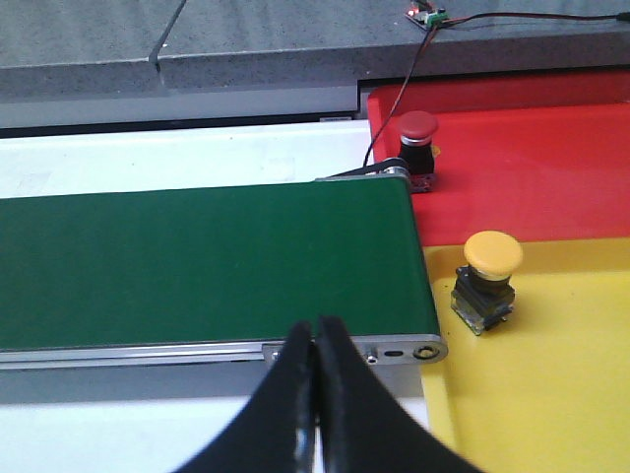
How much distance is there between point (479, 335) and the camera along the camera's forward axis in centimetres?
36.7

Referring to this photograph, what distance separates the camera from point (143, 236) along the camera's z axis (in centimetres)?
37.4

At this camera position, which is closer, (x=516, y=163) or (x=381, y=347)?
(x=381, y=347)

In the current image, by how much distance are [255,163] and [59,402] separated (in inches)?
11.80

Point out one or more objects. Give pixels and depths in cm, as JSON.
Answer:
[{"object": "yellow button", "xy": [487, 274], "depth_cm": 32.3}]

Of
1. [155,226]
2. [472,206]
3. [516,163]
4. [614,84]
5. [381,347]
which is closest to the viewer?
[381,347]

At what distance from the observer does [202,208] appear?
1.280 feet

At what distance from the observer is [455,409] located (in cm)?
33.0

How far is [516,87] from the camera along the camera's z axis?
552mm

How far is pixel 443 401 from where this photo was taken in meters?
0.313

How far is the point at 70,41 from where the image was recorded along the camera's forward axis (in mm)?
576

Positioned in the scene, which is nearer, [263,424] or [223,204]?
[263,424]

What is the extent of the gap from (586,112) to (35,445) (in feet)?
2.022

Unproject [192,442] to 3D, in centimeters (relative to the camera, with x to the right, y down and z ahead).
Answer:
(-8.1, 14.8, 33.2)

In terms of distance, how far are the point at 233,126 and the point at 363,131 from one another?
0.162 m

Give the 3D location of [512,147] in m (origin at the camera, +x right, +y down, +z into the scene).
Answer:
(0.216, -0.083, 0.524)

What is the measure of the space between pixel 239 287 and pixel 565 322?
0.245 meters

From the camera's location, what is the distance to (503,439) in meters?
0.313
